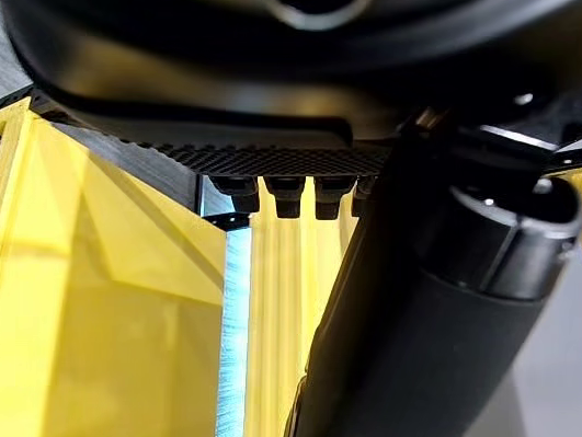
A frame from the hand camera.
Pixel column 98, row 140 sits 80.1 centimetres from the camera.
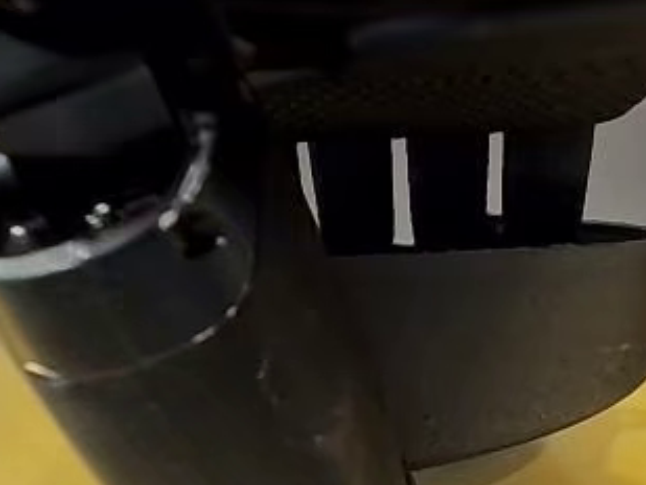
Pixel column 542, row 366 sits 8.3 centimetres from the camera.
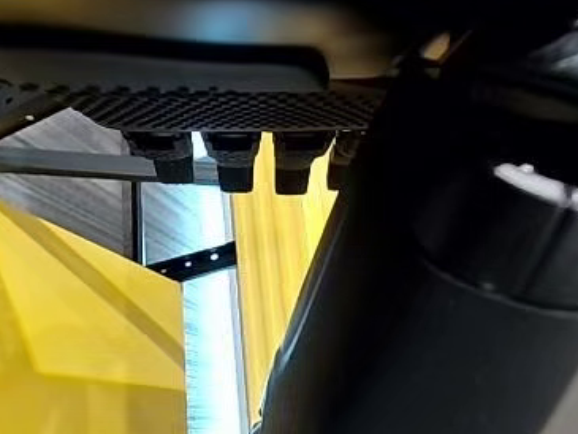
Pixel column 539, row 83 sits 6.1 centimetres from the camera.
